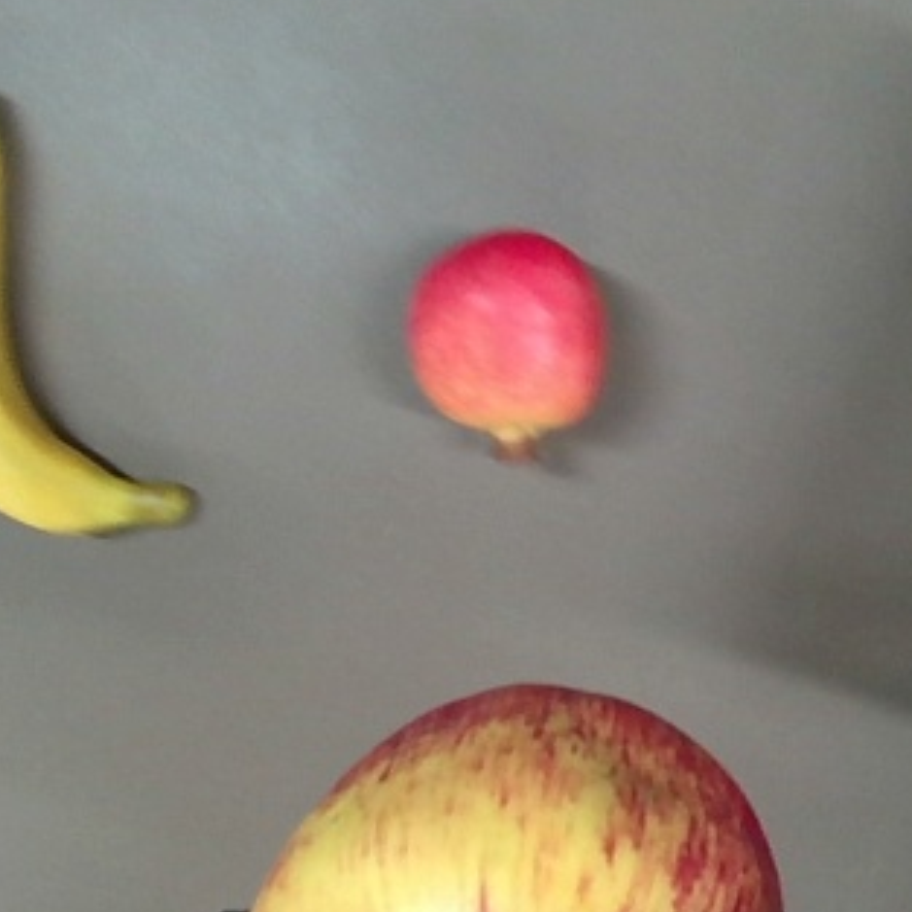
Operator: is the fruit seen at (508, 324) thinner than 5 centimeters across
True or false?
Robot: false
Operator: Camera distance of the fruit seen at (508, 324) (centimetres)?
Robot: 40.6 centimeters
